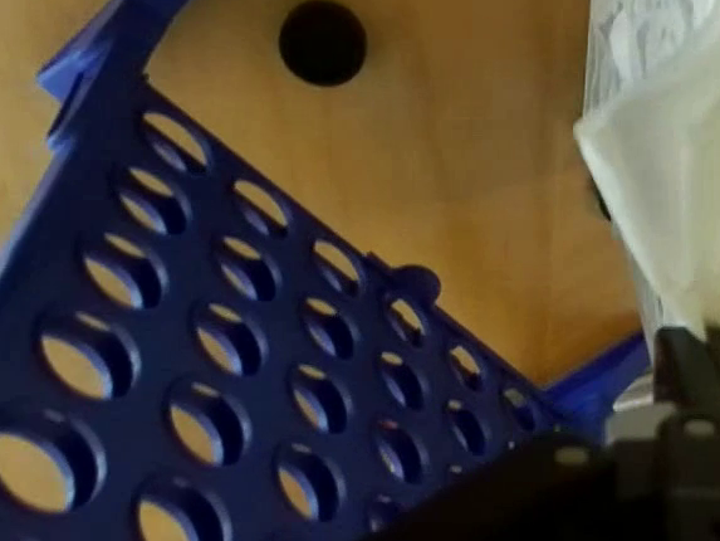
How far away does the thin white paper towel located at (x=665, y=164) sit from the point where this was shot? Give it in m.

0.16

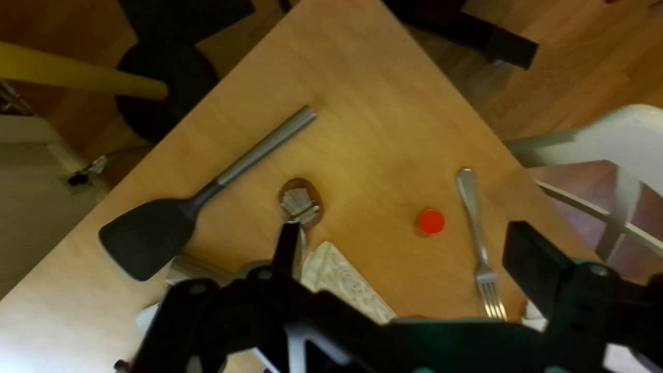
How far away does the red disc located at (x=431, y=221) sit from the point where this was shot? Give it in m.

0.49

